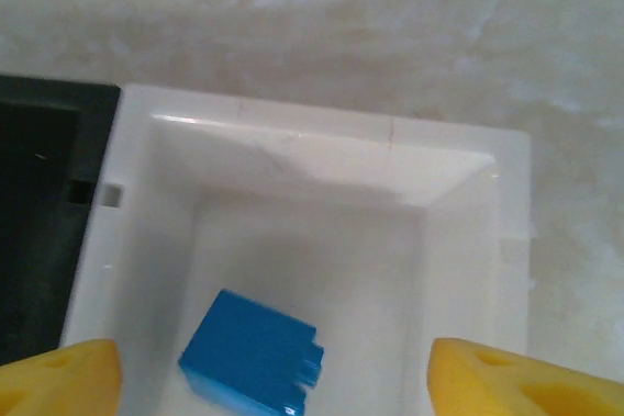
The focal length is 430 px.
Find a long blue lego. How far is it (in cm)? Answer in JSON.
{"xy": [248, 358], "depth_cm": 15.2}
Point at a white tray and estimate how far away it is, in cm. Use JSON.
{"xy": [378, 228], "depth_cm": 18.8}
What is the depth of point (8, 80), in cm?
13.5
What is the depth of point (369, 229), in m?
0.189
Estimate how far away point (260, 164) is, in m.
0.152
